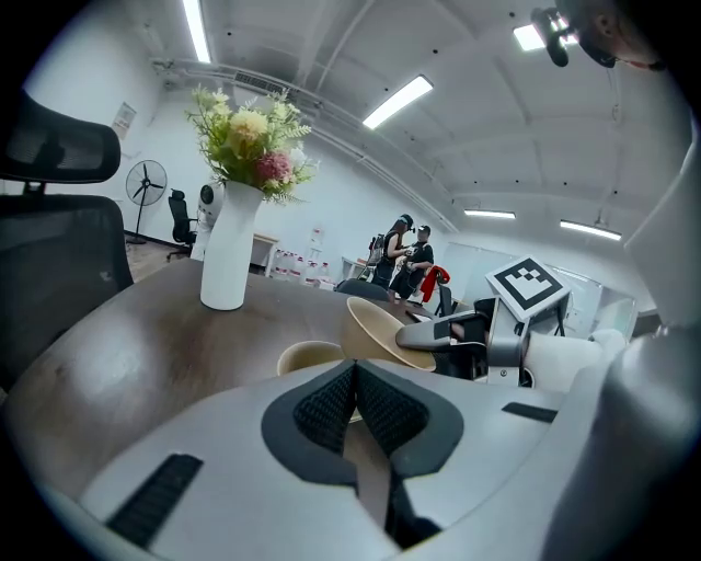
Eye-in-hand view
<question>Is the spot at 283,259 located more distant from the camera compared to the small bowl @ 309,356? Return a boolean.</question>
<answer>true</answer>
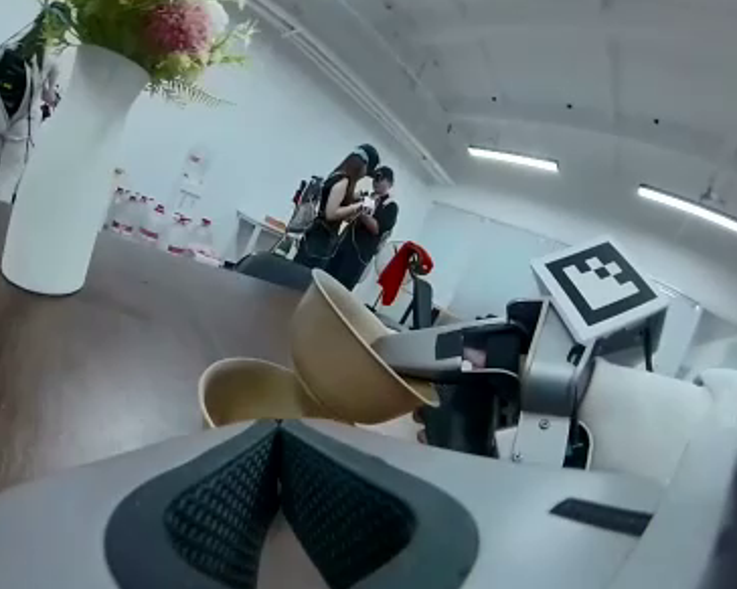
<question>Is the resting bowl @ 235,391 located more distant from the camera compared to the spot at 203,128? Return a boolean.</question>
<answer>false</answer>
